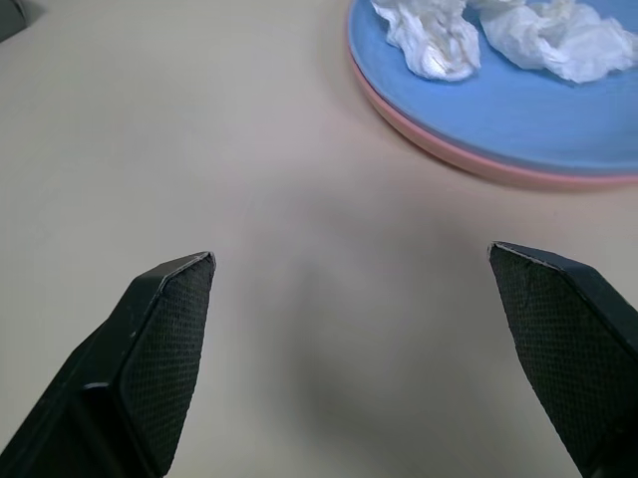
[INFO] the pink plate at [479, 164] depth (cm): 17
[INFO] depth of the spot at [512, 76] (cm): 21
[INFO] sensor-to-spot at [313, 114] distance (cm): 21
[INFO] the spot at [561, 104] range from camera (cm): 20
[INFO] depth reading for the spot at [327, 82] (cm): 22
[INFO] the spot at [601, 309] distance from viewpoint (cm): 6
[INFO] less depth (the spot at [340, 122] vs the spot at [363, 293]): spot at [363, 293]
